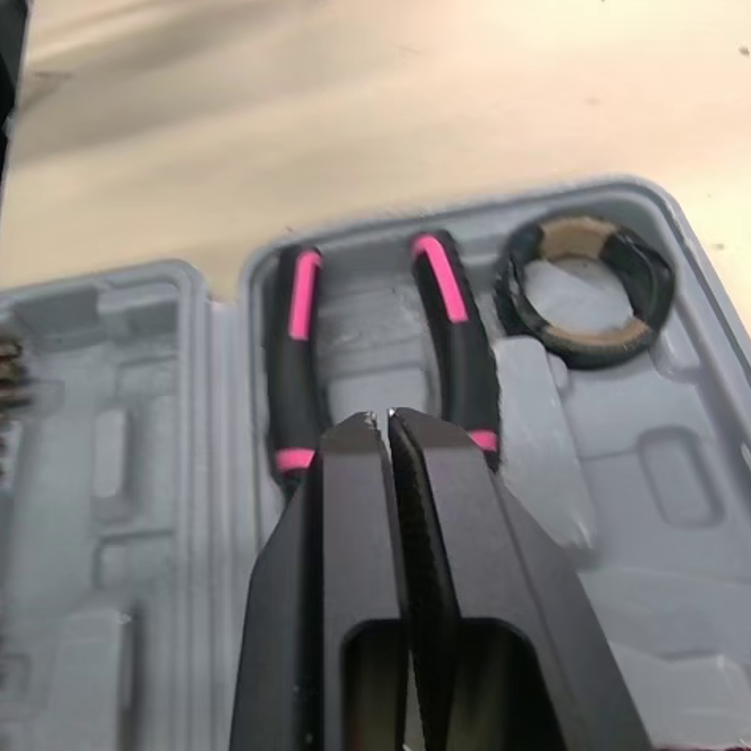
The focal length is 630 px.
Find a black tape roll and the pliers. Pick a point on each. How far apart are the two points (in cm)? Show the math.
Black tape roll: pixel (548, 240), depth ≈ 17.2 cm
Pliers: pixel (468, 369), depth ≈ 15.1 cm
Offset in the image plane ≈ 4.6 cm
Depth offset = 17.2 - 15.1 = 2.1 cm
Distance = sqrt(offset in the image plane^2 + depth offset^2) = sqrt(4.6^2 + 2.1^2) = 5.1 cm
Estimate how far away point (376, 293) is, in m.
0.189
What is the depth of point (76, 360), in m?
0.187
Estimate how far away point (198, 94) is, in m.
0.258
